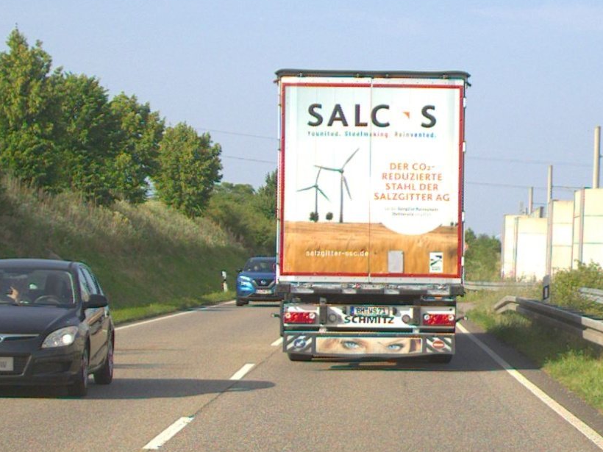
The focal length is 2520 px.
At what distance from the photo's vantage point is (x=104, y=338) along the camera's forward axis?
27.8 m

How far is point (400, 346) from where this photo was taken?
33.2m

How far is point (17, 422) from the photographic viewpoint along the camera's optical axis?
21952 mm

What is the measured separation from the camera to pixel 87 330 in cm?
2782

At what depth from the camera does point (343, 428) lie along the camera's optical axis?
22.0 metres

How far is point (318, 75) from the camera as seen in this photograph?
33.2 m

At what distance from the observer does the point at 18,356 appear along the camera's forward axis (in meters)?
27.7

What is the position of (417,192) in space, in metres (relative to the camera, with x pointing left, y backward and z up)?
(-1.52, -33.15, 0.44)

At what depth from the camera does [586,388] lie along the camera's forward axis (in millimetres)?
29009

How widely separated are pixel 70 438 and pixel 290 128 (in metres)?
13.2

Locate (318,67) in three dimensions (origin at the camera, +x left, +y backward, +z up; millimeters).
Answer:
(-228, -33166, 2073)

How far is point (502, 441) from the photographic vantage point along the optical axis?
20613mm

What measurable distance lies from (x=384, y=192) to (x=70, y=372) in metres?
6.84

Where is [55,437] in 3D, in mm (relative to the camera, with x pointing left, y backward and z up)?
(1964, -20181, -1684)
